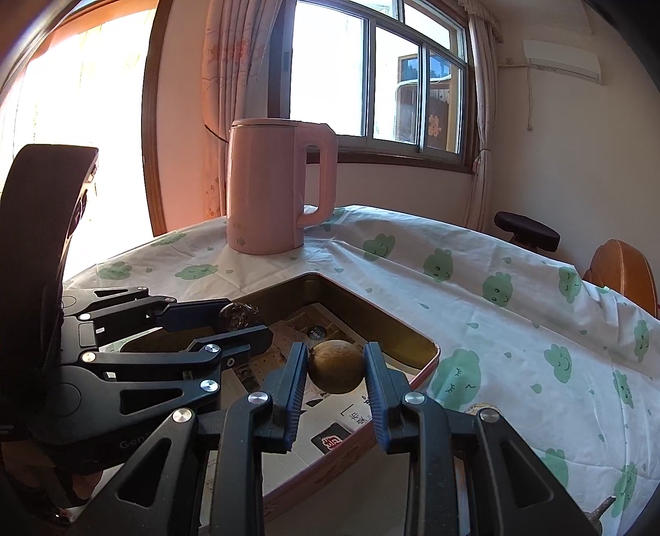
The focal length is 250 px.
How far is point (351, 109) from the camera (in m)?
1.189
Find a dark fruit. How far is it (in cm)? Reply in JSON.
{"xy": [237, 315], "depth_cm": 15.9}
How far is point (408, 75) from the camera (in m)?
1.252
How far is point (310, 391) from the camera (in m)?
0.182
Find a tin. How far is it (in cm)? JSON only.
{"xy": [420, 351], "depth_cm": 18.0}
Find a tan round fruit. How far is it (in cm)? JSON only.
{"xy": [336, 366], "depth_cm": 10.6}
